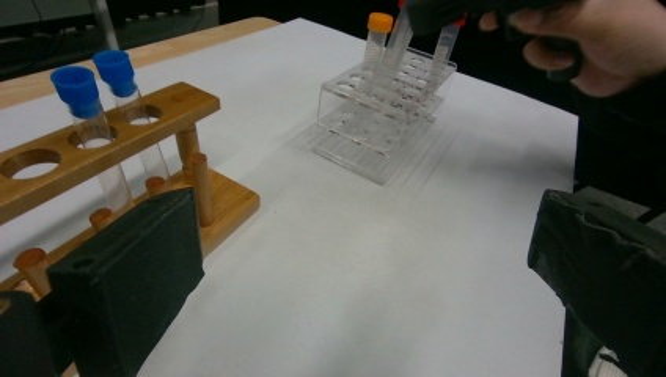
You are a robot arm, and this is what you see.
(1) What's the additional depth of the stand at column 385, row 106 compared with point column 489, row 363 (centimeters)?
Solution: 7.6
(2) What's the additional depth of point column 489, row 112 compared with point column 285, row 208 (centimeters)?
Solution: 18.2
(3) What's the additional depth of point column 307, row 60 compared with point column 256, row 172 (centimeters)?
Solution: 19.8
(4) What is the distance between the stand at column 385, row 106 and point column 270, row 36, measured point to point (centimeters)?
Solution: 35.7
(5) please estimate depth for point column 150, row 57
(Unit: centimeters)
Solution: 48.5
(6) Kindly provide the distance between point column 489, row 112 and point column 285, row 208. (Unit: centimeters)
Solution: 33.1
(7) Depth reading at point column 270, row 36 (centimeters)?
Solution: 55.4
